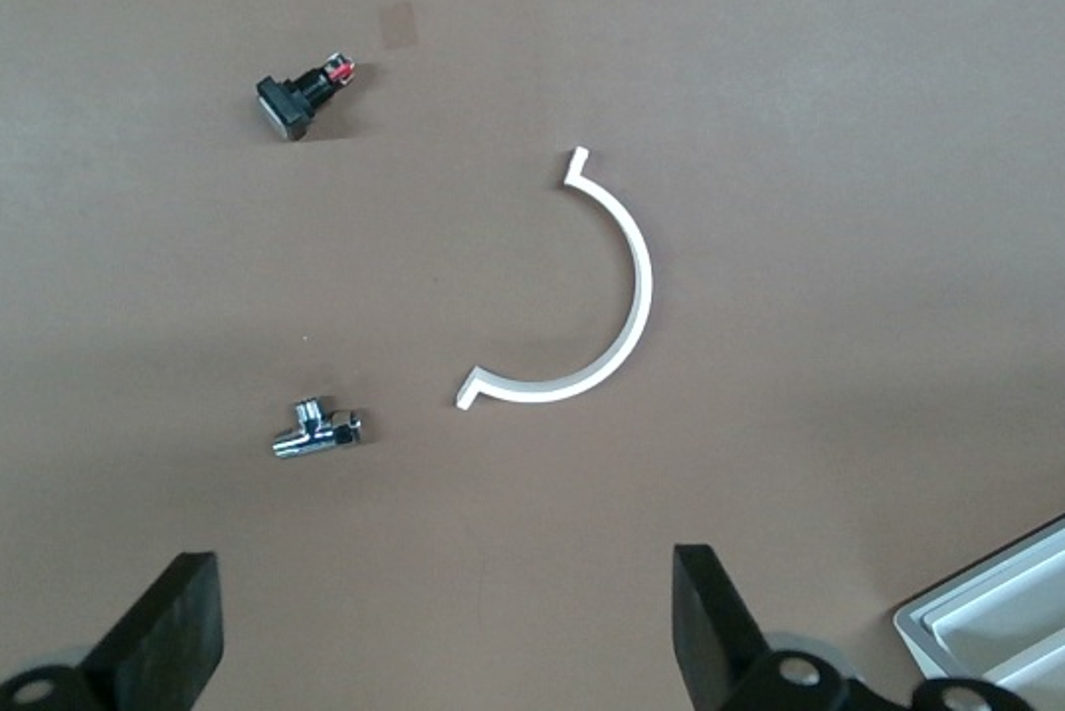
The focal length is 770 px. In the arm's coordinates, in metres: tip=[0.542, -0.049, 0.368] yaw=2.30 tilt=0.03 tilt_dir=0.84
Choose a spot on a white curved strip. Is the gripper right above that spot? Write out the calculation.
White curved strip: at (517, 391)
Where the gripper would land: (483, 303)
Error right in the image ~ 0.023 m
Error up in the image ~ -0.060 m
Image right, in the arm's axes = (cos(yaw), sin(yaw)) = (cos(2.30), sin(2.30)) = (-0.666, 0.746)
Image up, in the arm's axes = (-sin(yaw), cos(yaw)) = (-0.746, -0.666)
Move = error right * image right + error up * image up = 0.023 * (-0.666, 0.746) + (-0.060) * (-0.746, -0.666) = (0.029, 0.057) m
Goal = tip + move = (0.542, -0.049) + (0.029, 0.057) = (0.571, 0.008) m
Distance to move = sqrt(0.029**2 + 0.057**2) = 0.064 m
Lined up (within 0.02 m)? 0.064 >= 0.02, so no
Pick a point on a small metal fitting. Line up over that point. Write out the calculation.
Small metal fitting: at (315, 430)
Where the gripper would land: (483, 303)
Error right in the image ~ -0.118 m
Error up in the image ~ -0.085 m
Image right, in the arm's axes = (cos(yaw), sin(yaw)) = (cos(2.30), sin(2.30)) = (-0.666, 0.746)
Image up, in the arm's axes = (-sin(yaw), cos(yaw)) = (-0.746, -0.666)
Move = error right * image right + error up * image up = -0.118 * (-0.666, 0.746) + (-0.085) * (-0.746, -0.666) = (0.142, -0.031) m
Goal = tip + move = (0.542, -0.049) + (0.142, -0.031) = (0.684, -0.080) m
Distance to move = sqrt(0.142**2 + (-0.031)**2) = 0.145 m
Already lined up (within 0.02 m)? 0.145 >= 0.02, so no
